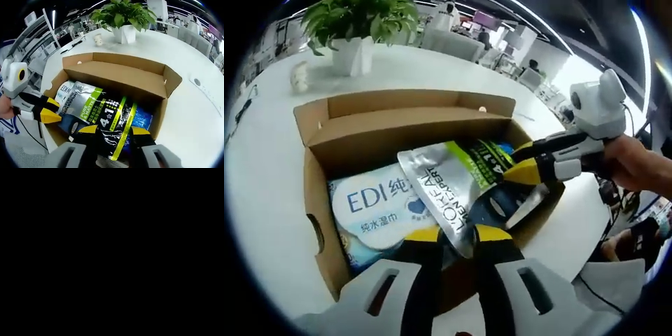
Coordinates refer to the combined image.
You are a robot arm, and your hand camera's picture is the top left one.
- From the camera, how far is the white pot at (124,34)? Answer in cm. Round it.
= 39
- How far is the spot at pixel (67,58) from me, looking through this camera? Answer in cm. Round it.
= 23
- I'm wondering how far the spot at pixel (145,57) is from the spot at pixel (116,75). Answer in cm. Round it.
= 22
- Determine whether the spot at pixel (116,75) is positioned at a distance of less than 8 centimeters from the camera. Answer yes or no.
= no
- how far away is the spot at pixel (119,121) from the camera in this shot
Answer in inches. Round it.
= 5
